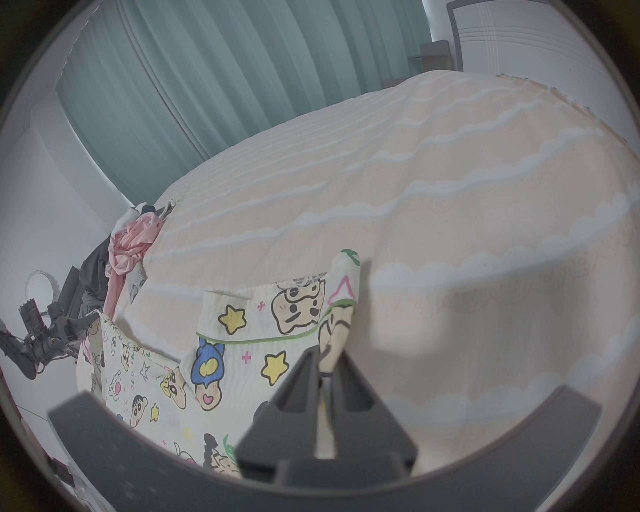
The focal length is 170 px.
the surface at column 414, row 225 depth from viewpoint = 11.8 cm
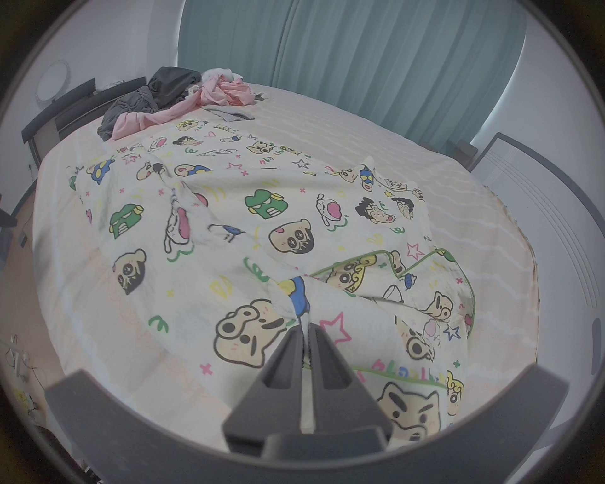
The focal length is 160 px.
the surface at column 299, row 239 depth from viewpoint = 16.6 cm
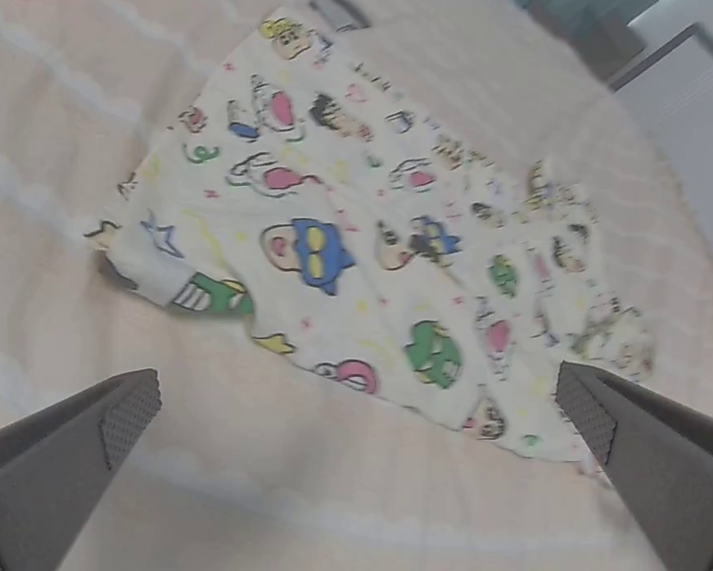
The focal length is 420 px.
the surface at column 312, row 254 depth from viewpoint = 22.9 cm
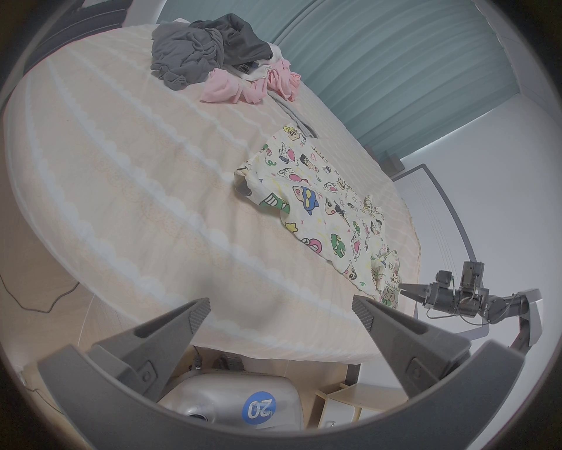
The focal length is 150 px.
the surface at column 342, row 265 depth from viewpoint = 27.1 cm
